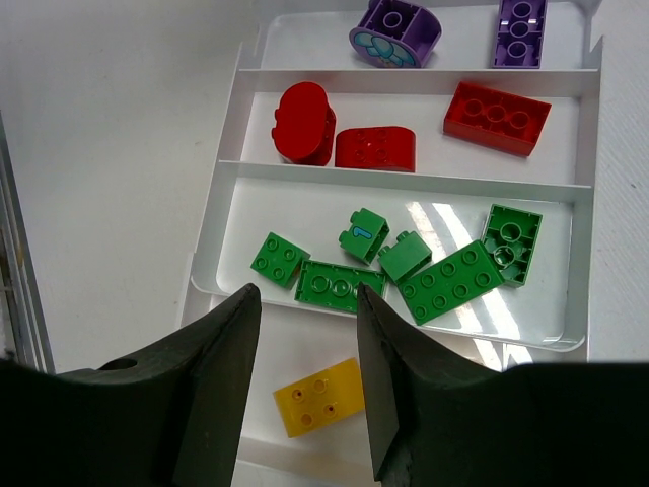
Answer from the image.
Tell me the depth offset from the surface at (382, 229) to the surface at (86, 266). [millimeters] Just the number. 89
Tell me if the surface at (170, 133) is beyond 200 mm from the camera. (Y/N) Y.
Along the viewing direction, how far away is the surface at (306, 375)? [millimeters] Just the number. 297
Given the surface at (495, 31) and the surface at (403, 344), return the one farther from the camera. surface at (495, 31)
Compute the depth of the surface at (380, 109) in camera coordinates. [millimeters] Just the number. 320
